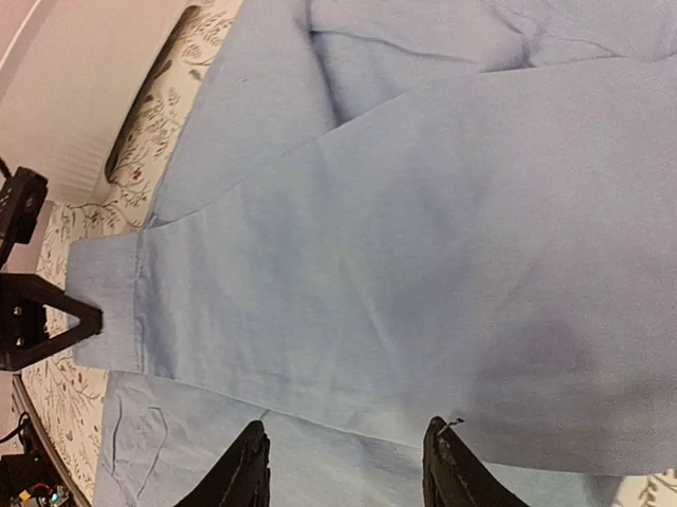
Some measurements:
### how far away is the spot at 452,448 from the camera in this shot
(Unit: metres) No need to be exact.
0.07

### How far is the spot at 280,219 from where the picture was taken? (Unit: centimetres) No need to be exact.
20

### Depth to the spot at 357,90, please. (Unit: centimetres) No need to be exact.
20

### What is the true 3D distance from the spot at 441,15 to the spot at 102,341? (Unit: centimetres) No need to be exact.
31

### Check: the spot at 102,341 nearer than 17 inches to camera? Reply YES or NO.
YES

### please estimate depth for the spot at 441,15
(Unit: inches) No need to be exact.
7

